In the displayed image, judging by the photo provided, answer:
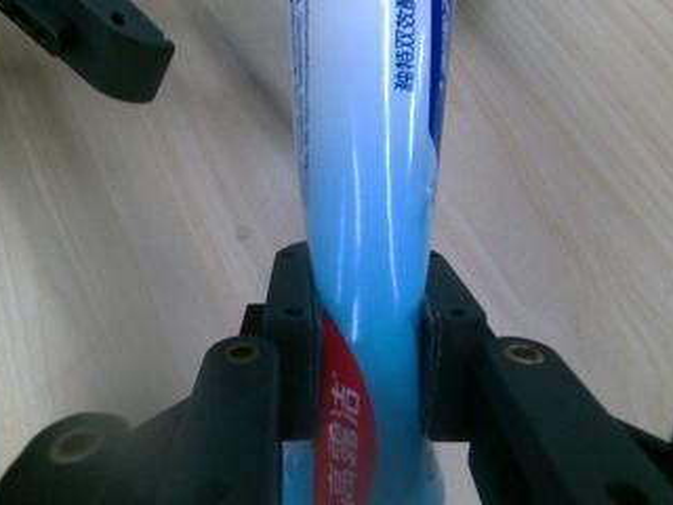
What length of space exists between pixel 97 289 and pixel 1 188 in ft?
0.216

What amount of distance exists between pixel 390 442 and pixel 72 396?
0.136m

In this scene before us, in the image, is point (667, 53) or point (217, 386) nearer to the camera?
point (217, 386)

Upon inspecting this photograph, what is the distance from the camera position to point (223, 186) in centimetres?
18.9

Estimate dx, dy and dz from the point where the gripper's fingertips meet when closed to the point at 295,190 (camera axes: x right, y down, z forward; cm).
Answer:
(-2.1, -3.2, 7.6)

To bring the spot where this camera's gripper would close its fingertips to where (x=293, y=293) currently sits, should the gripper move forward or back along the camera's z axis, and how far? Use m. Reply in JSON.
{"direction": "back", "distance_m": 0.030}

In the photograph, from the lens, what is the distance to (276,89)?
204 mm

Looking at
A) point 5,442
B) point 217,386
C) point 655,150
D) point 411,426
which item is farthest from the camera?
point 655,150

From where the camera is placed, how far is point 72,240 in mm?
181

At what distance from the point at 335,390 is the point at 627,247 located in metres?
0.152

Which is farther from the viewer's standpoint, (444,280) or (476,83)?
(476,83)

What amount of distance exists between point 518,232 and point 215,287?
121 mm

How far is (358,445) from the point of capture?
0.267ft

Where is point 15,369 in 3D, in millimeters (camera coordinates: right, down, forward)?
(-121, 44, 166)

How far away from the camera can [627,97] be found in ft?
0.662

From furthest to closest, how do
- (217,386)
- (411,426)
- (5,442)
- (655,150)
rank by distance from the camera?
(655,150)
(5,442)
(411,426)
(217,386)

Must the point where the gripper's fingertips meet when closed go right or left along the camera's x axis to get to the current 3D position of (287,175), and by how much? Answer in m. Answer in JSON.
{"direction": "left", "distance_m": 0.024}

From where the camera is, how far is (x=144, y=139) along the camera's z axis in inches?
7.72

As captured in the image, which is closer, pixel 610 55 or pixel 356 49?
pixel 356 49

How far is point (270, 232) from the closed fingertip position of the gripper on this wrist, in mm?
78

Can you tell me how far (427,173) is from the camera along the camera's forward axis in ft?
0.261

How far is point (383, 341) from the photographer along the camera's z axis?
0.264 feet

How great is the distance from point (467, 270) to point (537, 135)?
0.068 metres

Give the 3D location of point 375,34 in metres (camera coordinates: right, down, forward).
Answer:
(0.006, -0.035, 0.074)

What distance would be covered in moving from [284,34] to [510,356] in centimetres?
19.1

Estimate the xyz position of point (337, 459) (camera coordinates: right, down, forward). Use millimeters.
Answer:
(0, 37, 82)

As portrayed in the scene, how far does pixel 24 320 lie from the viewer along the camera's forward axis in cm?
17.1
